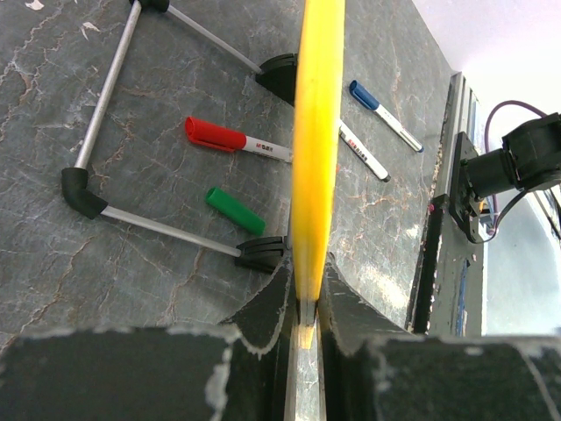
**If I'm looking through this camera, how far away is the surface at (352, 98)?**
I'd estimate 402 mm.

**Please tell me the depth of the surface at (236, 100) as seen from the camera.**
It's about 281 mm away.

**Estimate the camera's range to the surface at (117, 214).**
That's 198 mm.

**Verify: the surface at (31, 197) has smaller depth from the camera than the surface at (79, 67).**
Yep.

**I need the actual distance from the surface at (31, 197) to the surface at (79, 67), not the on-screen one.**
roughly 77 mm

